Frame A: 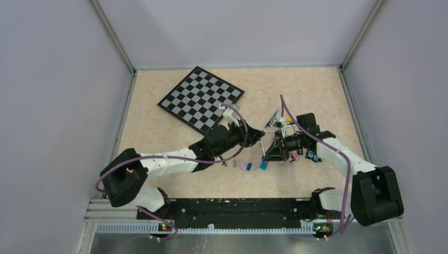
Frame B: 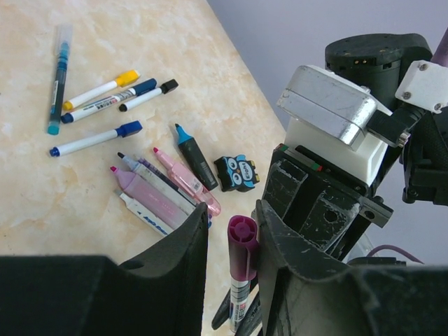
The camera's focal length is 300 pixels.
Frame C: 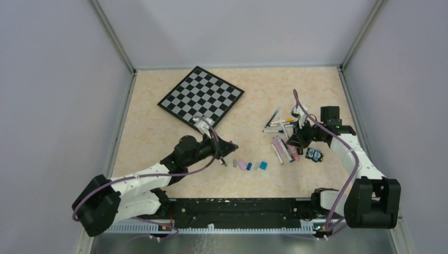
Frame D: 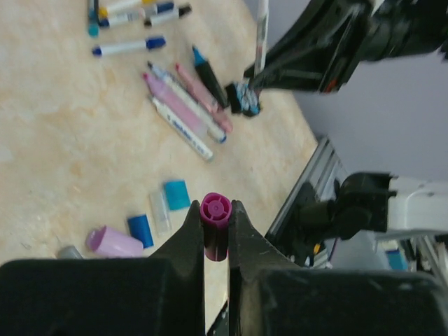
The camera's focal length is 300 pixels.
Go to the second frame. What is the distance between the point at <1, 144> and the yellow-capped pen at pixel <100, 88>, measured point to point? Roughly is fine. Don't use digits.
Twelve centimetres.
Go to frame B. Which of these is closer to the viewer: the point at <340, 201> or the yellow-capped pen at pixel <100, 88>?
The point at <340, 201>.
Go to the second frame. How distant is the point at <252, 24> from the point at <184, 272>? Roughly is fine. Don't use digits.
Sixty-six centimetres.
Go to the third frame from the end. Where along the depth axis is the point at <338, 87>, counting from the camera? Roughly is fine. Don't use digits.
Thirteen centimetres.
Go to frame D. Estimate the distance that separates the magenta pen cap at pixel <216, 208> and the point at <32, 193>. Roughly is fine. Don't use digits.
Eighteen centimetres.
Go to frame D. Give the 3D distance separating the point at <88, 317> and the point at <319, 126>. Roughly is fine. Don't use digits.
Seventy-six centimetres.
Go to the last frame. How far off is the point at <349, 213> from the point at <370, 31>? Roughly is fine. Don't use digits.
Twenty-four centimetres.
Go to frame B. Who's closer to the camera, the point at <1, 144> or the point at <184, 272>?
The point at <184, 272>.
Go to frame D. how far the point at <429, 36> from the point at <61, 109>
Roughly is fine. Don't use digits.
Thirty-six centimetres.
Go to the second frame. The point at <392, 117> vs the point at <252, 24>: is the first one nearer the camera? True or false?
True.
